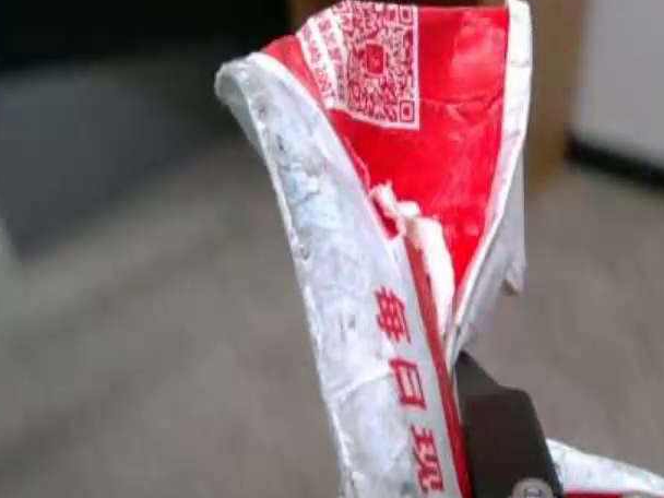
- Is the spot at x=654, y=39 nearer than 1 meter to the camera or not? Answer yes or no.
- yes
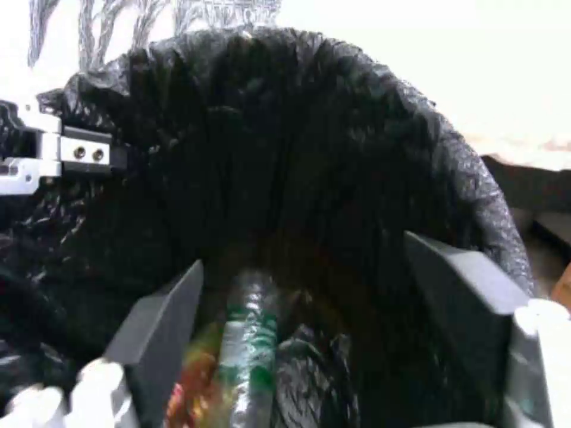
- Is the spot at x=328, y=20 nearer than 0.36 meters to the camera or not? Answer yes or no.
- no
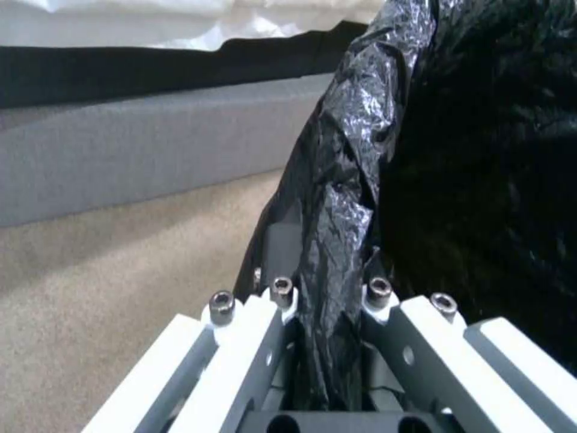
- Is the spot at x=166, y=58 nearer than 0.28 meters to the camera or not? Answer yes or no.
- no
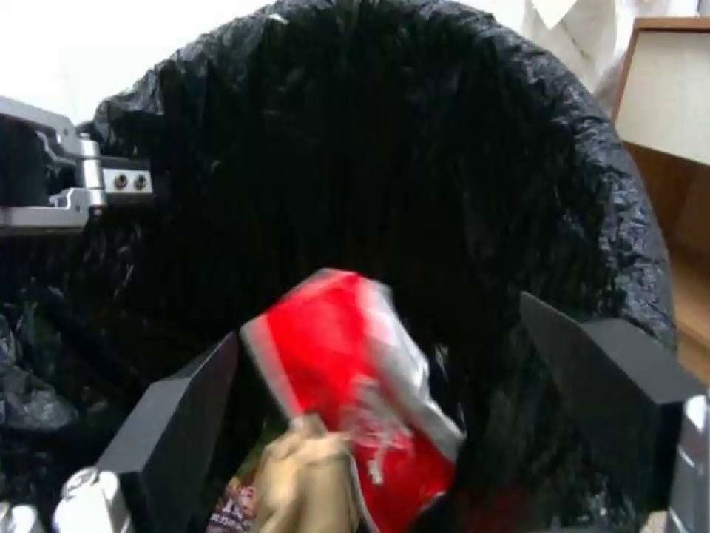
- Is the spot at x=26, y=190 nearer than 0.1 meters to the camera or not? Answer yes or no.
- no
